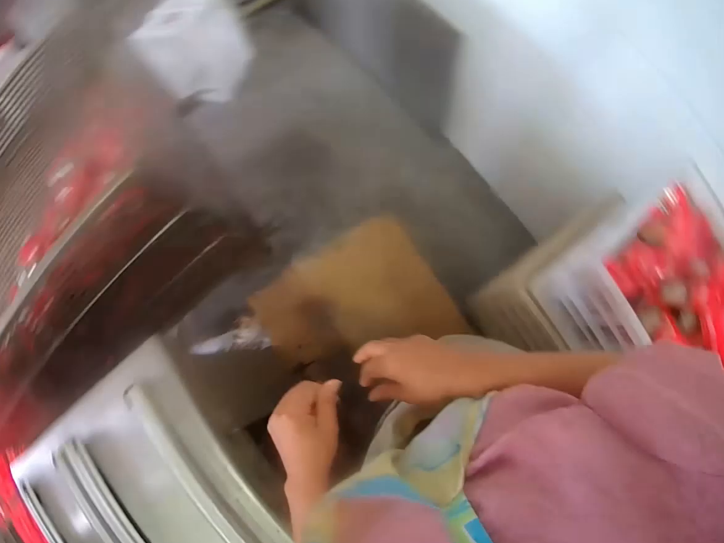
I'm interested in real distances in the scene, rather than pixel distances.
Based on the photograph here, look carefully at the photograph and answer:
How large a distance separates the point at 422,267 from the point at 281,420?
3.271ft

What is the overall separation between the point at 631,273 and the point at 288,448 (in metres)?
0.541

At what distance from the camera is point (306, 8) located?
4.547ft

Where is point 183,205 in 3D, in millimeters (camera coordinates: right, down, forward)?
(-315, -111, 609)

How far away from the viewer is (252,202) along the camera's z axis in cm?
129.1

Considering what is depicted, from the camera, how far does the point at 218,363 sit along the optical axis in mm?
1280

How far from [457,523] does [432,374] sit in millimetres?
211

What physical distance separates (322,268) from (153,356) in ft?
2.647

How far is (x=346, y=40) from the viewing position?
1312mm

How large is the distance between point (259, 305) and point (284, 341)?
0.154 m

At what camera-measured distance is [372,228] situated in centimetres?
133.1

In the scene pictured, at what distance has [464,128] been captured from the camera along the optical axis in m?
1.245

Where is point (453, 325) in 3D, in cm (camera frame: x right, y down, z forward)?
(31.1, 18.7, 127.4)

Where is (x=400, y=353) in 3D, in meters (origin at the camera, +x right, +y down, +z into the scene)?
(0.042, 0.090, 0.408)

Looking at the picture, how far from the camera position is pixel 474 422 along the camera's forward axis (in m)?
0.275

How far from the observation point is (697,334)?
1.407 ft

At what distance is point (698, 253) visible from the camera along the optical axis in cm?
44.8
